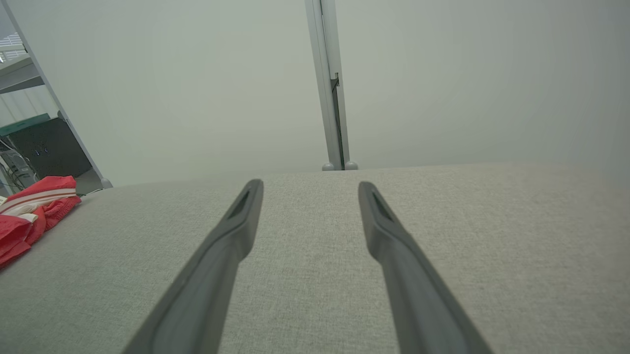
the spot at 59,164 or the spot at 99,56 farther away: The spot at 59,164
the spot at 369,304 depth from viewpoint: 8 in
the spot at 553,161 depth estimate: 23 in
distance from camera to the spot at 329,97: 26 in
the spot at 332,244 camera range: 10 in
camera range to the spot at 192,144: 32 in
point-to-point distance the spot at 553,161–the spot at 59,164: 106 in
